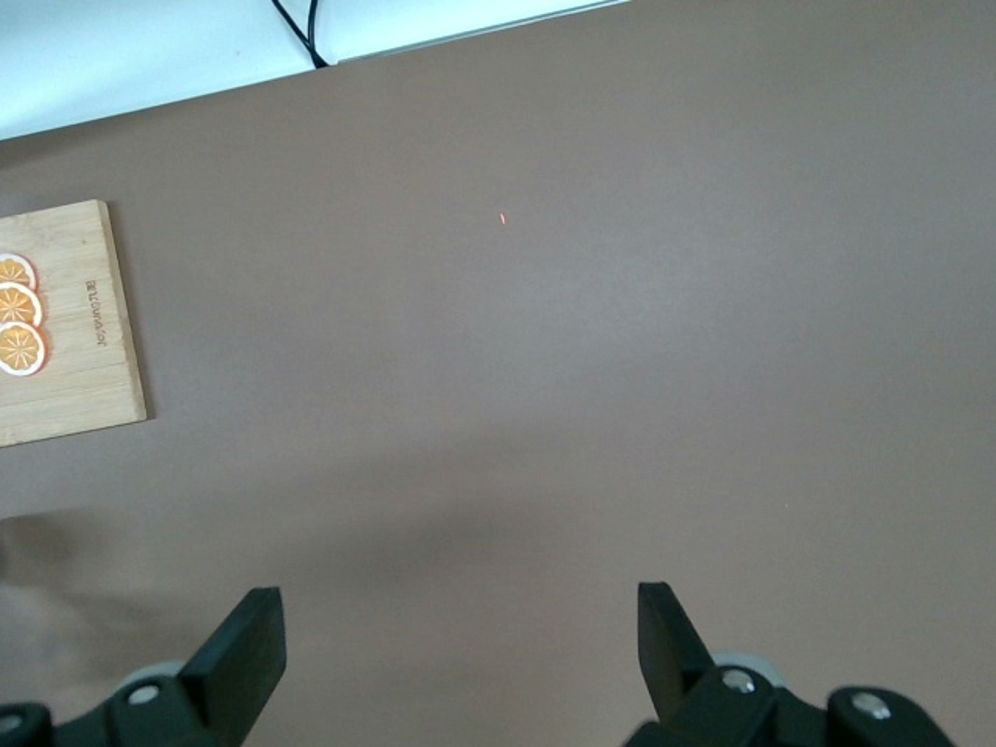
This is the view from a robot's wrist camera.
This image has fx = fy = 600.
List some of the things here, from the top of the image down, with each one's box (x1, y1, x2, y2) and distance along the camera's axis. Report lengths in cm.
wooden cutting board: [0, 201, 146, 447]; 63.2 cm
orange slice: [0, 254, 37, 291]; 62.6 cm
orange slice: [0, 282, 42, 327]; 62.5 cm
orange slice: [0, 322, 45, 377]; 62.7 cm

